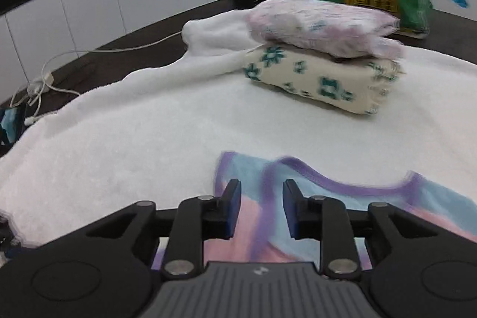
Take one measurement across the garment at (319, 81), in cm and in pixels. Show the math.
Physical size ≈ 5.2 cm
Edges: (317, 100), (324, 54)
Size in the image = √((324 - 317)² + (100 - 54)²) = 47 px
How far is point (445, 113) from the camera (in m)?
0.289
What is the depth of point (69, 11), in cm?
142.9
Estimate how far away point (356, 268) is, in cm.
5.4
